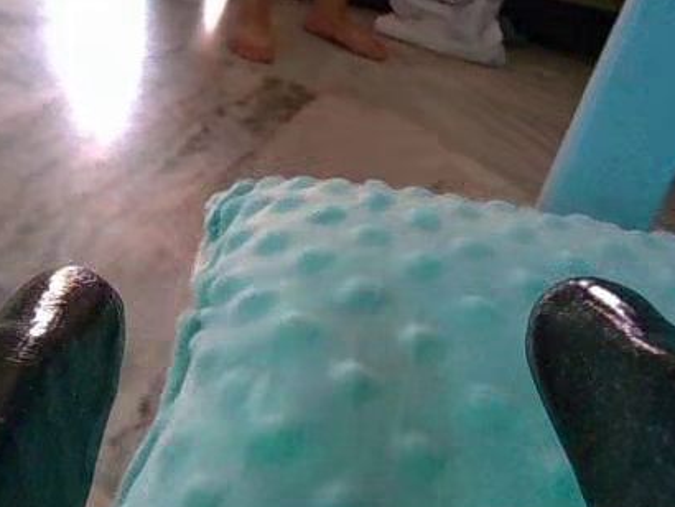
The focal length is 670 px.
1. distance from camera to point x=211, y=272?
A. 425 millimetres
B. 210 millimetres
B.
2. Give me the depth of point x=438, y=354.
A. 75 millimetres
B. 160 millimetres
B.
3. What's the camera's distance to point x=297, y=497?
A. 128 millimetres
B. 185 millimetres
A.
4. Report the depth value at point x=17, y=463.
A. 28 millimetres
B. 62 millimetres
B.
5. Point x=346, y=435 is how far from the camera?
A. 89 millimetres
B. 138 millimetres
B.
